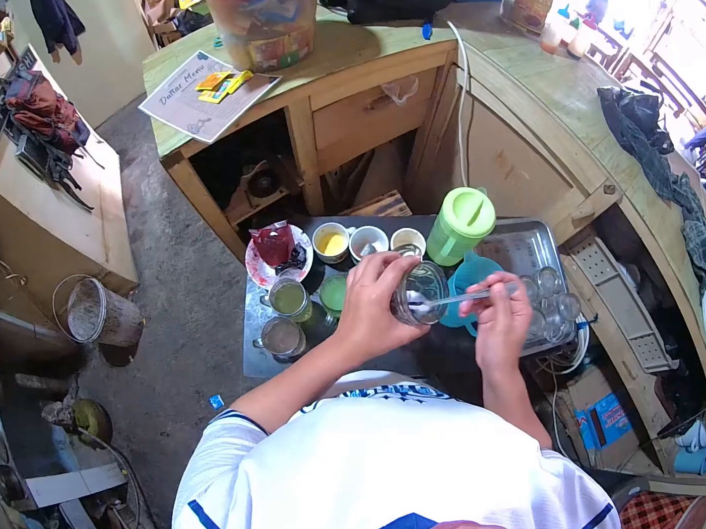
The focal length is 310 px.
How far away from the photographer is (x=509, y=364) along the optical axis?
318 millimetres

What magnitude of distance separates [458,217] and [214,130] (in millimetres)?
497

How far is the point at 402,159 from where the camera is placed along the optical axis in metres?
1.28

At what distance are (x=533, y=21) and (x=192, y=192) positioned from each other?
1114 millimetres

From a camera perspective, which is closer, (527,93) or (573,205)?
(527,93)

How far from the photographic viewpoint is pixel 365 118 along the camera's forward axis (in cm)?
76.3

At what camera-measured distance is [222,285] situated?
5.094 ft

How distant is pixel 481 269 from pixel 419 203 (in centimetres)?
82.4

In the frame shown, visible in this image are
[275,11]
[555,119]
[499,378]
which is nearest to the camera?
[499,378]

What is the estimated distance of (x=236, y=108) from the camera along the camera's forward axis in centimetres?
52.0

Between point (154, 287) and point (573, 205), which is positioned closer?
point (573, 205)

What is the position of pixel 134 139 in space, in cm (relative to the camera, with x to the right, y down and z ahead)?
(-203.1, -109.7, 216.4)

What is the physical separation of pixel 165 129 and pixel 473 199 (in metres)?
0.66

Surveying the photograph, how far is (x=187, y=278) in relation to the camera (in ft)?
5.09

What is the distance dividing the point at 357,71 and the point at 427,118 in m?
0.45

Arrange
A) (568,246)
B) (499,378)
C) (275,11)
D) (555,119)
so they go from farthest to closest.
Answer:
(568,246)
(555,119)
(275,11)
(499,378)

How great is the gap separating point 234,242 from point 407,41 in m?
0.72

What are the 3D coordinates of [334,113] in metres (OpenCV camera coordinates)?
(-0.047, -0.363, 0.685)

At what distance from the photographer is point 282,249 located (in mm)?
723

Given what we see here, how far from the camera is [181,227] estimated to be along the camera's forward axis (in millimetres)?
1667

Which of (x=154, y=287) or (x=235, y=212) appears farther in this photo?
(x=154, y=287)

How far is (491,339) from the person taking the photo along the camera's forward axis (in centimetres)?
31.7

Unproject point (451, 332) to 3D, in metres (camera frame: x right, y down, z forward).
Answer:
(0.221, 0.157, 0.673)
